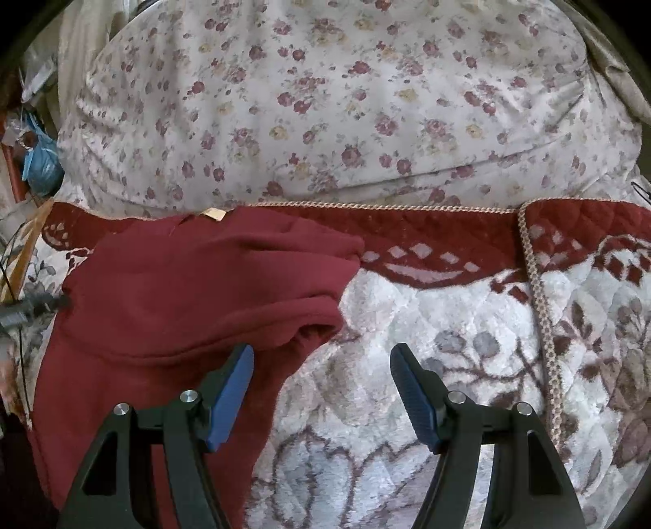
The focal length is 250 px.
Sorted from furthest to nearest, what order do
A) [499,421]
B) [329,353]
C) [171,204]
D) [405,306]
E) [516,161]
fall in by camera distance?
1. [171,204]
2. [516,161]
3. [405,306]
4. [329,353]
5. [499,421]

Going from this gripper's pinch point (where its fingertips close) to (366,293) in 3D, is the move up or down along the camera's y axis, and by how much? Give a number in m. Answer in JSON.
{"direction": "up", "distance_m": 0.025}

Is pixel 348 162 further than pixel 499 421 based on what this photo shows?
Yes

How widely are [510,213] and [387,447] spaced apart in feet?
1.05

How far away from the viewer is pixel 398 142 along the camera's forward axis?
269mm

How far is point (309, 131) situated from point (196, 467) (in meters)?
0.34

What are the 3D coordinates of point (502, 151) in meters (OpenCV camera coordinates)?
(0.241, -0.172, 0.235)

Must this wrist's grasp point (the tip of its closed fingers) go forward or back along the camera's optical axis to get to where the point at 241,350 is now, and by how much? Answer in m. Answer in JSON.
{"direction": "back", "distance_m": 0.024}

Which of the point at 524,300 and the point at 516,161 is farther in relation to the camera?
the point at 516,161

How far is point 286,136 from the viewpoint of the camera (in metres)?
0.29

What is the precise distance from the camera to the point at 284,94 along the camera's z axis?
276mm

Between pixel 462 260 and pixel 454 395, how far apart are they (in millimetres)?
209

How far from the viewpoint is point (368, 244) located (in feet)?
0.88

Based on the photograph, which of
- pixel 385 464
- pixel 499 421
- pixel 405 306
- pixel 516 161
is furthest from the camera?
pixel 516 161

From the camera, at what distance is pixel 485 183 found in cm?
26.1

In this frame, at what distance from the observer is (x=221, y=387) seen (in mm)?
79

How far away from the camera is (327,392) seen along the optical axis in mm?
157

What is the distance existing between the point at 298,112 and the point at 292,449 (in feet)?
1.19

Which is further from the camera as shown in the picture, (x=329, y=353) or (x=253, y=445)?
(x=329, y=353)

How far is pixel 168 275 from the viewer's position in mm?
221

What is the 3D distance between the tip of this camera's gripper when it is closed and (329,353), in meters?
0.05

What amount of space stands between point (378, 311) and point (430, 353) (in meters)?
0.06

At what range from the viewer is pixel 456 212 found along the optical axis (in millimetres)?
284

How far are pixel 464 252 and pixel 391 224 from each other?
9.5 centimetres

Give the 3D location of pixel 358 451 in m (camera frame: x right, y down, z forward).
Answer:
(0.023, 0.105, 0.126)

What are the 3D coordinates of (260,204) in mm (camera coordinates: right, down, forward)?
(-88, -110, 344)

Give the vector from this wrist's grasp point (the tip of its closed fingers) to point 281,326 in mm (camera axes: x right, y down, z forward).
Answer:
(-26, -7, 26)
